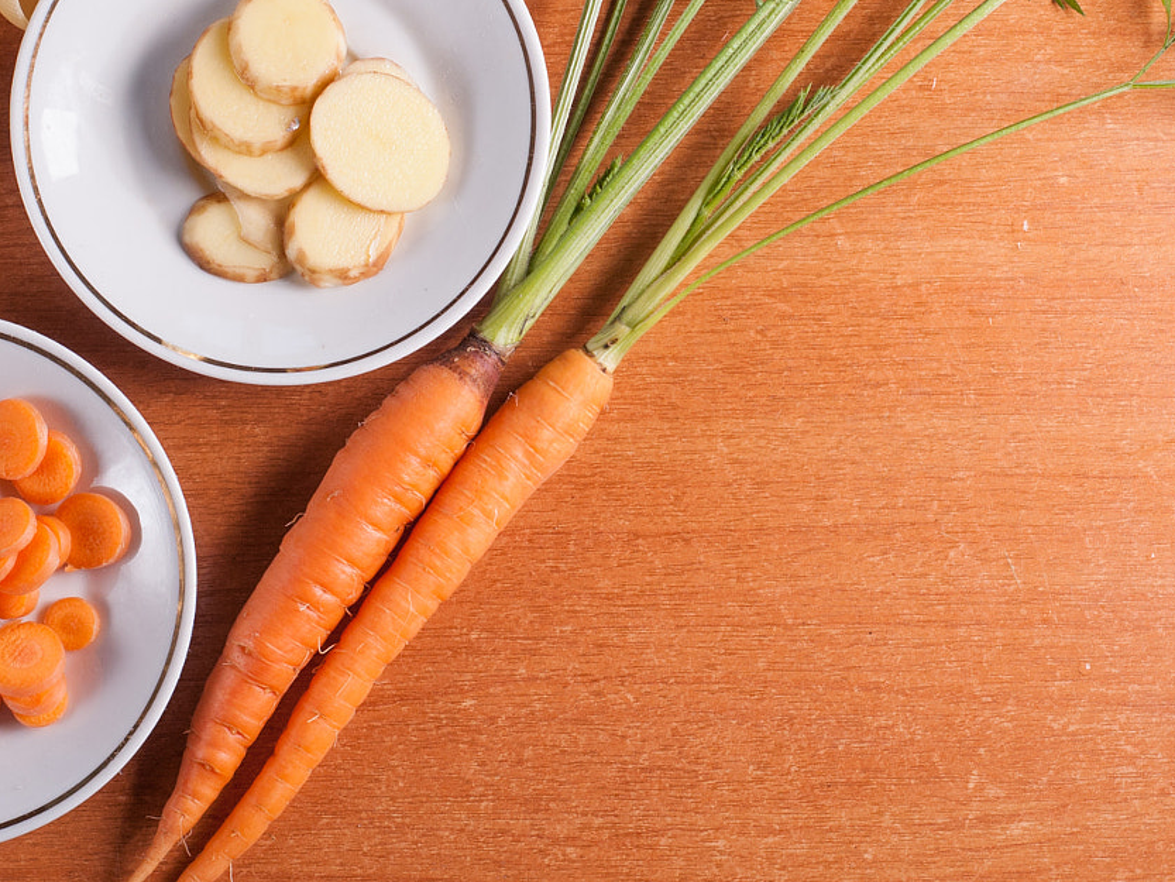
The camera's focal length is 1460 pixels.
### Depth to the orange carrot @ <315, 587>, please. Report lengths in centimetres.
~38 cm

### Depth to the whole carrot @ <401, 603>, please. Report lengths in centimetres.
~38 cm

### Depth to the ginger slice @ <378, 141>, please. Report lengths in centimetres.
~36 cm

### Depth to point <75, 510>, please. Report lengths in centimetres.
~36 cm

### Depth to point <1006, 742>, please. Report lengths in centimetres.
~41 cm

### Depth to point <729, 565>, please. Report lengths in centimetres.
~40 cm

